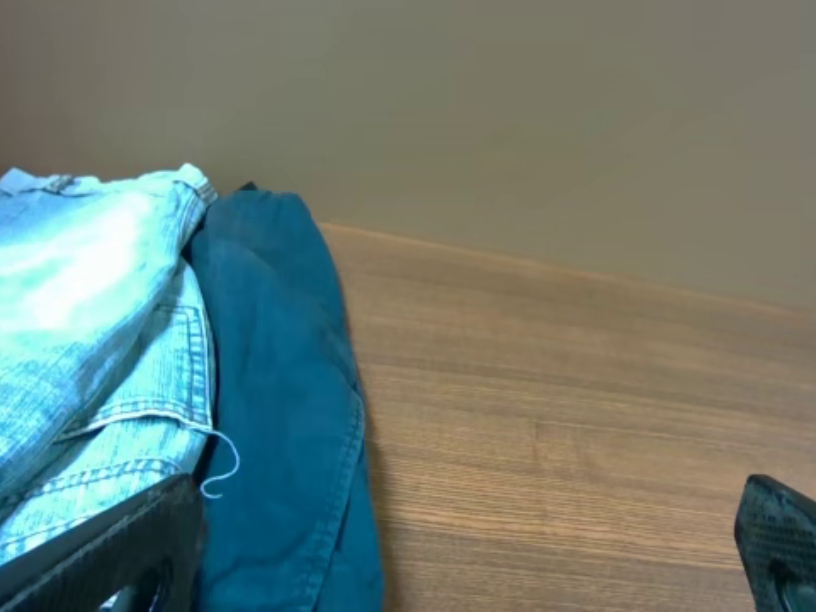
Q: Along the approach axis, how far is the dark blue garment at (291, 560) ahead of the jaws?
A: 8 cm
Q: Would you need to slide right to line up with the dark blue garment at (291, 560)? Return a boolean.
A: False
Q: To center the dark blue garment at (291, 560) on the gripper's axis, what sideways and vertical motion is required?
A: Left by 7 cm / down by 11 cm
